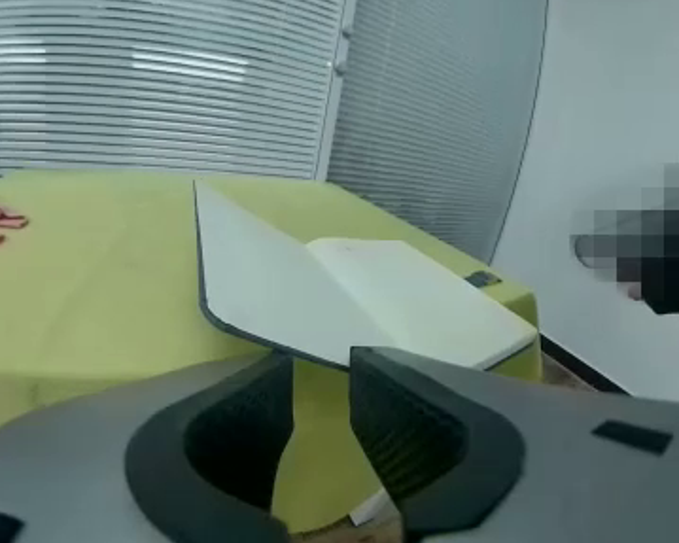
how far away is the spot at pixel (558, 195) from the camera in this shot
116.3 centimetres

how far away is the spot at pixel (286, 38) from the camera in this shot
53.6 centimetres

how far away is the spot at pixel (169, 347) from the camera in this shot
16.1 centimetres

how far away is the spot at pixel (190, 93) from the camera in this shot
50.6 centimetres

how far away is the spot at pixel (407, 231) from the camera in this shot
47.1 centimetres

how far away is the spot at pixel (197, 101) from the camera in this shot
52.2 centimetres

